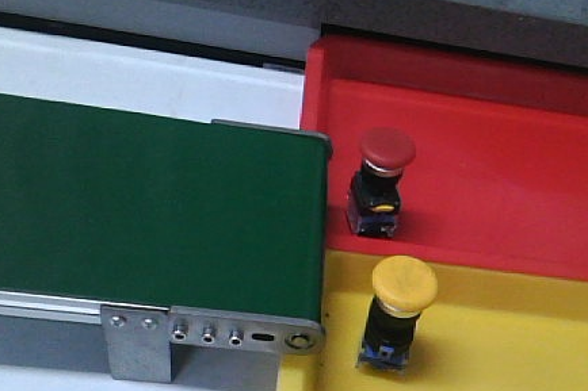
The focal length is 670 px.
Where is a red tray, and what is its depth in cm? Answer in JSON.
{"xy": [545, 172], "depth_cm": 56.6}
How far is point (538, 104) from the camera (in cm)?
61.6
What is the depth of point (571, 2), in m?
0.571
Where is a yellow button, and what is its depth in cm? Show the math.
Position in the image: (403, 280)
Opposite edges: (373, 284), (436, 284)
Span in the image = 436 - 373 = 63 px
Real span ≈ 3.5 cm
Depth = focal length * real span / span in the image = 670 * 3.5 / 63 = 37.2 cm
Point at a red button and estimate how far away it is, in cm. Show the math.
Position in the image: (388, 148)
Opposite edges: (361, 148), (415, 148)
Span in the image = 415 - 361 = 54 px
Real span ≈ 3.6 cm
Depth = focal length * real span / span in the image = 670 * 3.6 / 54 = 44.7 cm
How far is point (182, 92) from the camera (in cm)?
56.1
